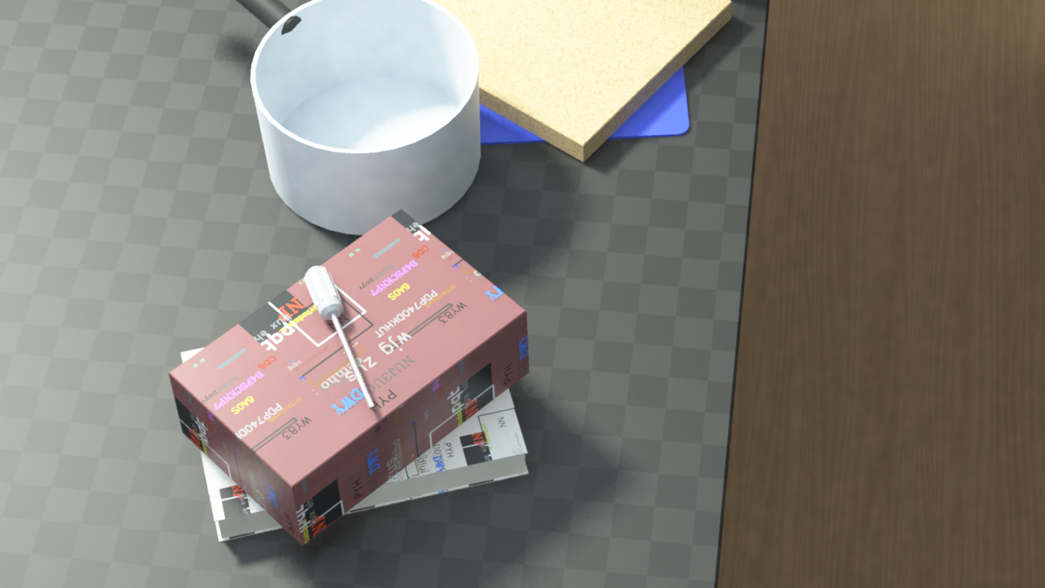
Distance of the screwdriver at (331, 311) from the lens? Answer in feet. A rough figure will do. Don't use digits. five feet
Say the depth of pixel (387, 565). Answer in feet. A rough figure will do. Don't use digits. five feet
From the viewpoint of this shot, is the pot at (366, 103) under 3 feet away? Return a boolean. false
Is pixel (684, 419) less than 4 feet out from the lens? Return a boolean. false
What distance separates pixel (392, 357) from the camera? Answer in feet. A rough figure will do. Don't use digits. five feet
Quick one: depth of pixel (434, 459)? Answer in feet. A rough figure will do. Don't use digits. five feet
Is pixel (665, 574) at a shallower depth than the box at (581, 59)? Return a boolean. true
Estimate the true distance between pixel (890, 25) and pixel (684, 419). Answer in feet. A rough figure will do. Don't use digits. four feet
